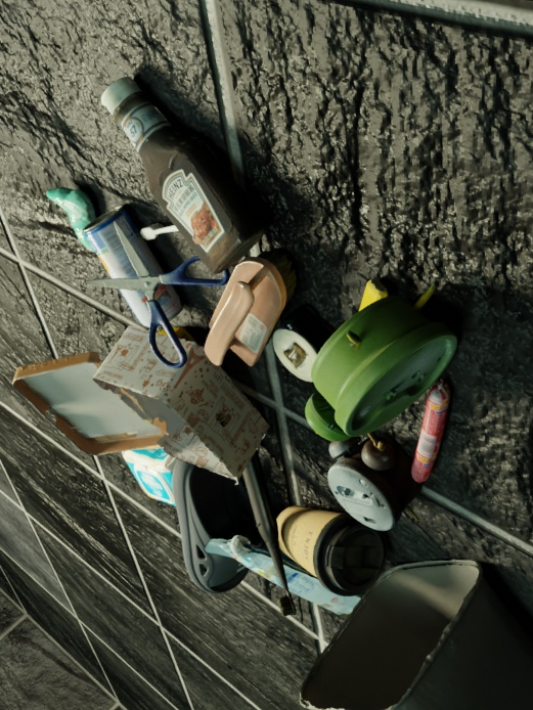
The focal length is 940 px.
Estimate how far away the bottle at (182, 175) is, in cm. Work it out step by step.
Opposite edges: (114, 81), (247, 255)
True size across the line of sight ≈ 19.9 cm
Size in the image = sqrt((247 - 114)^2 + (255 - 81)^2) = 219 px
Distance from the camera = focal length * true size / size in the image = 940 * 19.9 / 219 = 85.4 cm
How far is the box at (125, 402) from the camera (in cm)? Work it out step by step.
Opposite edges: (13, 376), (267, 423)
True size across the line of sight ≈ 30.3 cm
Size in the image = sqrt((267 - 13)^2 + (423 - 376)^2) = 258 px
Distance from the camera = focal length * true size / size in the image = 940 * 30.3 / 258 = 110.4 cm
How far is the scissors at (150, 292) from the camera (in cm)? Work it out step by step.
Opposite edges: (113, 224), (227, 280)
True size across the line of sight ≈ 13.2 cm
Size in the image = sqrt((227 - 113)^2 + (280 - 224)^2) = 127 px
Distance from the camera = focal length * true size / size in the image = 940 * 13.2 / 127 = 97.7 cm
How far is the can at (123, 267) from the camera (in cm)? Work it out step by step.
Opposite edges: (106, 213), (168, 318)
True size across the line of sight ≈ 13.5 cm
Size in the image = sqrt((168 - 106)^2 + (318 - 213)^2) = 122 px
Distance from the camera = focal length * true size / size in the image = 940 * 13.5 / 122 = 104.0 cm
